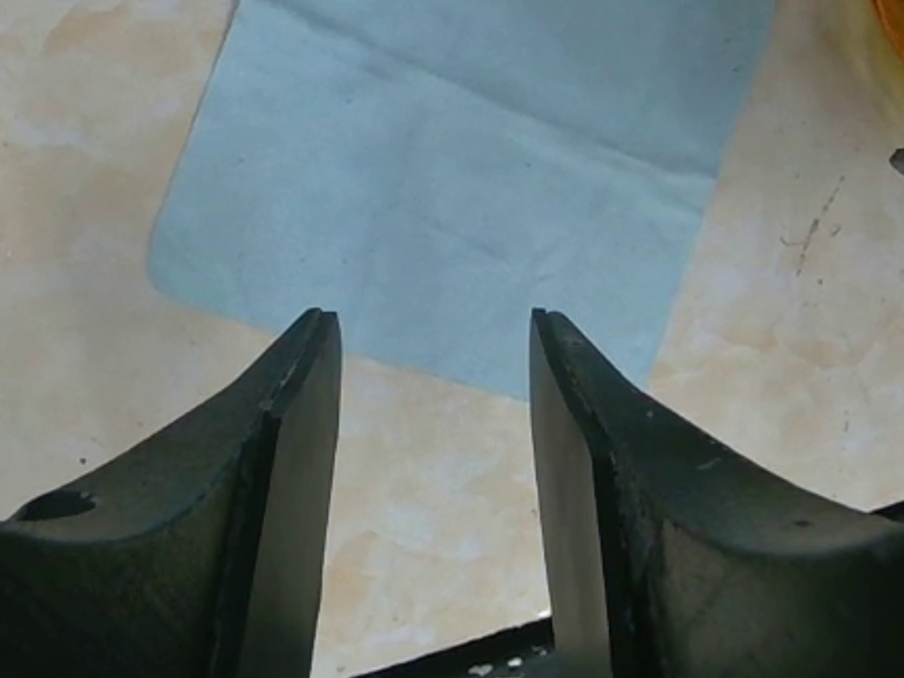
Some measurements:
**Question:** What's the left-right separation from the fingertips to the cloth at (473,114)? Write numbers in words.
**Answer:** Right: ten millimetres

**Question:** How far forward must the end effector still travel before its fingertips draw even with the cloth at (473,114)? Write numbers in words.
**Answer:** Ninety millimetres

